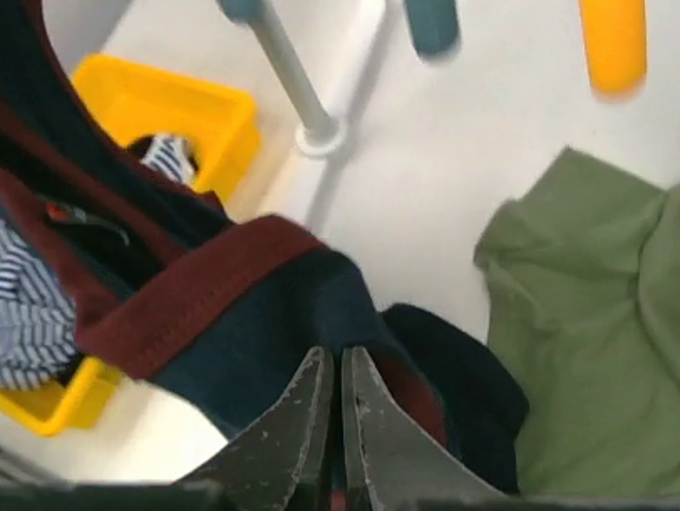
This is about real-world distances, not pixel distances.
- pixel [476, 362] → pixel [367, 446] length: 44.8 centimetres.
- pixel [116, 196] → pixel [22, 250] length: 44.8 centimetres.
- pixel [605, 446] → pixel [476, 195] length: 24.7 centimetres.
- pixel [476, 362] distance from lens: 51.9 centimetres.
